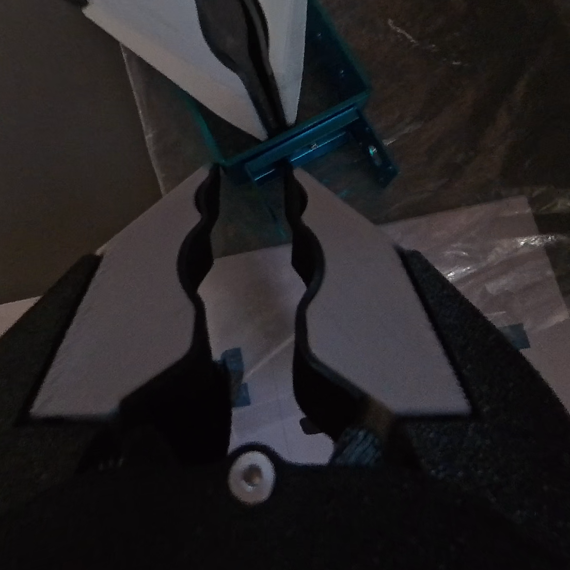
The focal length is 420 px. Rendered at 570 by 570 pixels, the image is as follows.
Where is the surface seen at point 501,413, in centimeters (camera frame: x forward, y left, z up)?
(7.0, -3.2, -1.8)

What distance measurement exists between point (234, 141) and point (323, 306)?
9.4 cm

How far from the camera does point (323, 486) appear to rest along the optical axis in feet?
0.186

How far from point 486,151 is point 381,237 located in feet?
0.269

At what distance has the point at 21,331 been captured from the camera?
0.245 ft

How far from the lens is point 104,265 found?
0.290 ft

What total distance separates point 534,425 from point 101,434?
2.48 inches

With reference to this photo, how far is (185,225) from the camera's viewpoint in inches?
3.92

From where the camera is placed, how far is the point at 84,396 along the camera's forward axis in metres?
0.067

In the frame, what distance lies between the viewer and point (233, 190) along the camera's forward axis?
0.152 m

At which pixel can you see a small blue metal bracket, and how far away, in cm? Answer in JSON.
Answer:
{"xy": [331, 136], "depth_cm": 14.1}

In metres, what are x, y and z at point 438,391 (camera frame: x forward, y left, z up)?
(0.072, -0.024, -0.015)

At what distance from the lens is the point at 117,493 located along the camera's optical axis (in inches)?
2.14

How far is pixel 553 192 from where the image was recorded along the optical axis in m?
0.150
